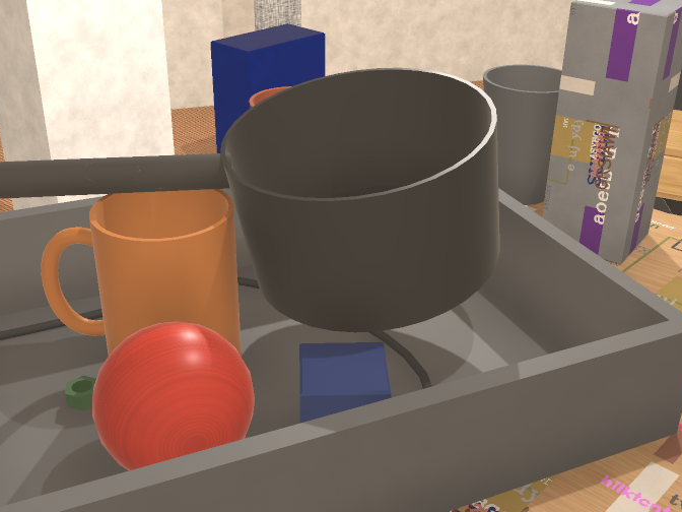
Going by depth from the camera, is the cup at [524, 126] the nearer one relative to the surface at [123, 7]? Yes or no?
yes

Going by depth from the camera, is the nut at [80, 392] the nearer one relative to the pot at [324, 155]? Yes or no?
yes

Going by depth from the camera, is the mug at [154, 265] the nearer one relative to the surface at [660, 103]? Yes or no?
yes

Going by depth from the camera, is the surface at [301, 87] the nearer one relative to the surface at [349, 477]? Yes or no?
no

What's the distance to the surface at [372, 208] from the camera position (inches)?
Somewhere near 18.5 in.

Find the depth of the surface at [82, 457]. Report lengths in inches.
19.2 in.

From this vantage point, how far off is the surface at [438, 445] (inches)?
17.0 in.

The mug at [154, 265] is how far from the nut at [80, 392] (inches)?
I'd say 3.9 in.

